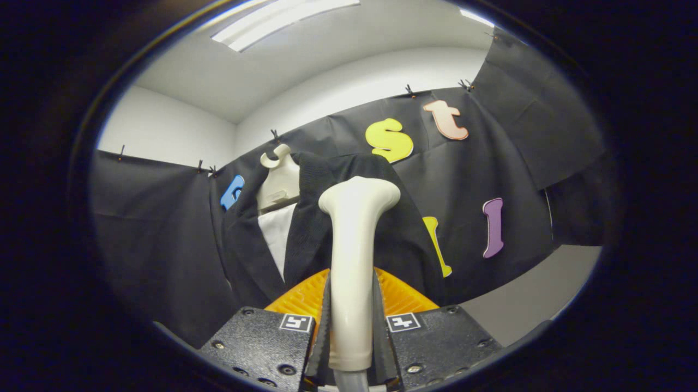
Operator: Depth of the white shirt located at (278, 234) from the viewer?
Robot: 26.2 cm.
Operator: Estimate how far the white shirt located at (278, 234) lies from the dark jacket located at (311, 236) in the physical scene.
Robot: 6.8 cm.
Operator: which is nearer, the spot at (212, 232) or the dark jacket located at (311, 236)
Robot: The dark jacket located at (311, 236).
